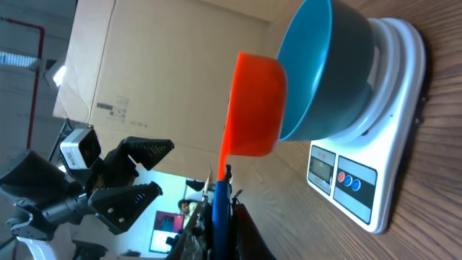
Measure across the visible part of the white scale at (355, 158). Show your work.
Real size ≈ 21.2 cm
Edges: (341, 210), (393, 19)
Size in the image = sqrt((393 - 341)^2 + (210 - 19)^2) = 198 px
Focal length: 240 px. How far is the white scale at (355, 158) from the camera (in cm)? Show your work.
Depth = focal length * real size / size in the image = 240 * 21.2 / 198 = 25.7 cm
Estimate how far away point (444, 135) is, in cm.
18.9
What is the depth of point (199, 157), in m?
1.128
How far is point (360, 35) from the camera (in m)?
0.203
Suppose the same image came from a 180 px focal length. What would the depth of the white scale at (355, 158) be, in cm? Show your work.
Depth = focal length * real size / size in the image = 180 * 21.2 / 198 = 19.3 cm
